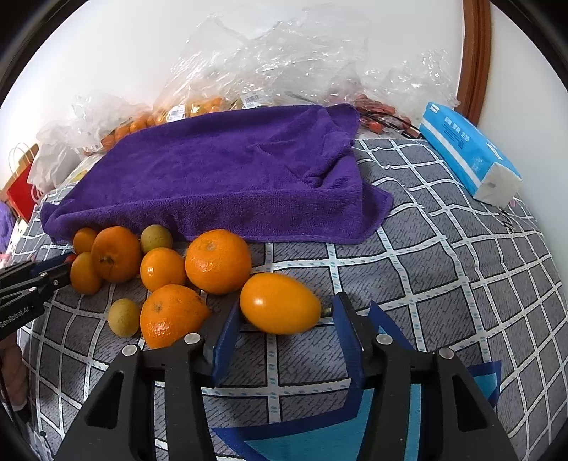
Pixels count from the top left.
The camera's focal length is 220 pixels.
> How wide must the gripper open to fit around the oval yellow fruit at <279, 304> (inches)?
Something like 1.6 in.
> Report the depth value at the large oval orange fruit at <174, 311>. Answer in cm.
I'd estimate 9.1 cm.
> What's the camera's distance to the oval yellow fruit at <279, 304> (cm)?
10.0 cm from the camera.
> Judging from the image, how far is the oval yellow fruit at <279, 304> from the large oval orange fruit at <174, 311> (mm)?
That's roughly 51 mm.
